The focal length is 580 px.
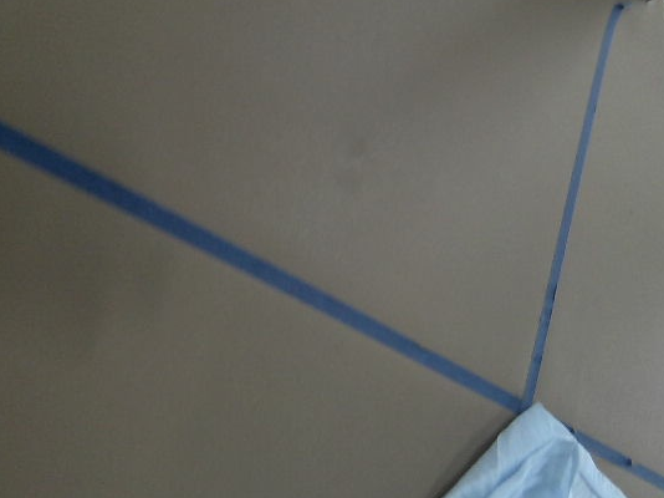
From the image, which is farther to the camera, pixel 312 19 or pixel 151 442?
pixel 312 19

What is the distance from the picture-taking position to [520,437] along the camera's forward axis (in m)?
0.343

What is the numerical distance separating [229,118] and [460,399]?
196mm

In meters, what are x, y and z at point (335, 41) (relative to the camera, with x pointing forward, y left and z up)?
(0.306, -0.002, 0.109)

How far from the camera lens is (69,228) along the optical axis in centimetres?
22.3

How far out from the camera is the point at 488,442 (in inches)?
13.21

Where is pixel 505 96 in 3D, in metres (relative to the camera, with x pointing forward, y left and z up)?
(0.381, -0.113, 0.100)

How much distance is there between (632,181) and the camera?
0.456m

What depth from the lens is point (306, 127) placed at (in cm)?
28.9

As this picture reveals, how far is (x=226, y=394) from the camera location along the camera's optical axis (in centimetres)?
24.8

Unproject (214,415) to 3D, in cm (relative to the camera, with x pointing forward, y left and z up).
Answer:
(24.4, 5.0, -7.1)

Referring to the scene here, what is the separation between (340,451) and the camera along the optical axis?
0.909 feet

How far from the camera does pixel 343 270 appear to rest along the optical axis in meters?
0.288

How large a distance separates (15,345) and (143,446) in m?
0.062

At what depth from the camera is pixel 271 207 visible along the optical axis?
271 mm

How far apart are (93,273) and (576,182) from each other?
33.2cm

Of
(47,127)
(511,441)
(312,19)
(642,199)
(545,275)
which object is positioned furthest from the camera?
(642,199)

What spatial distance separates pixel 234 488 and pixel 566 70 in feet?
1.184

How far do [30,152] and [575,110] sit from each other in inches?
14.18

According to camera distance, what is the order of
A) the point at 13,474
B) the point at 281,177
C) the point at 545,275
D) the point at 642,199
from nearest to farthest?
the point at 13,474 → the point at 281,177 → the point at 545,275 → the point at 642,199

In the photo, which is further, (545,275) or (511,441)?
(545,275)

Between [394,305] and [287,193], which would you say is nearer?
[287,193]

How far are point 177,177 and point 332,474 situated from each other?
156 mm
